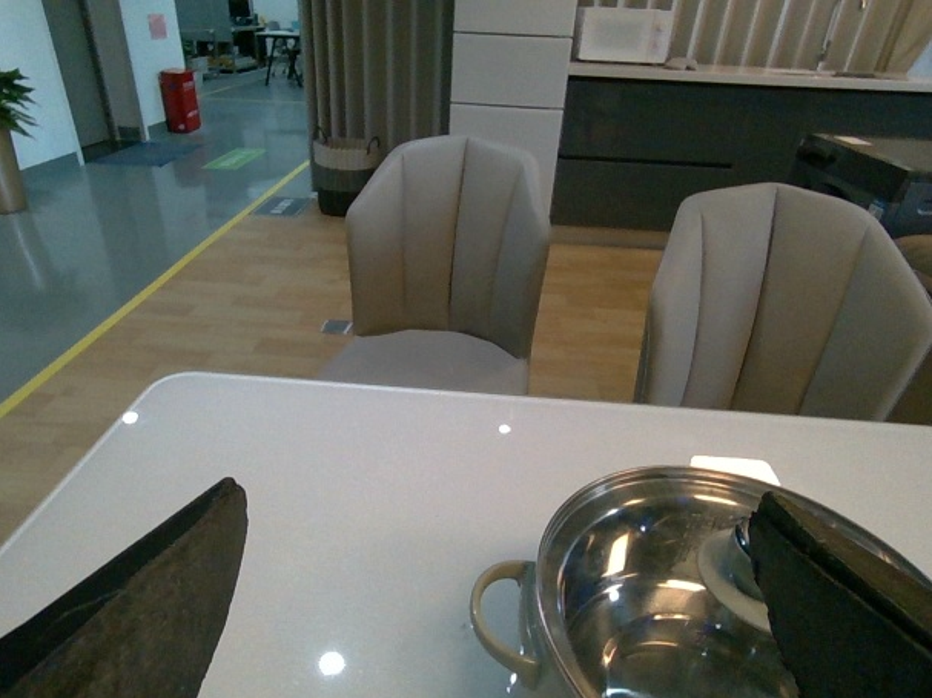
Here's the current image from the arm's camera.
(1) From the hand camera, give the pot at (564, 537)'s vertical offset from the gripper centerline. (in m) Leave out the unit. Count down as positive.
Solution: 0.215
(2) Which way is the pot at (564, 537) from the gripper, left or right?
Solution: right
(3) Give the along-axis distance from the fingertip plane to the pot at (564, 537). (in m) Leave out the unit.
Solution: 0.210
